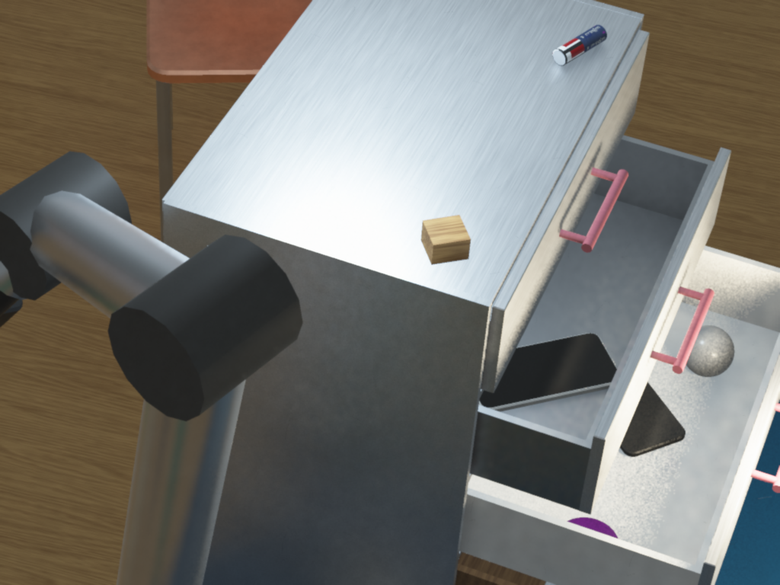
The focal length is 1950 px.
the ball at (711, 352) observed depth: 214 centimetres
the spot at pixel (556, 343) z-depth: 202 centimetres
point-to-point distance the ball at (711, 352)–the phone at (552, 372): 24 centimetres
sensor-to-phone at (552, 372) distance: 199 centimetres
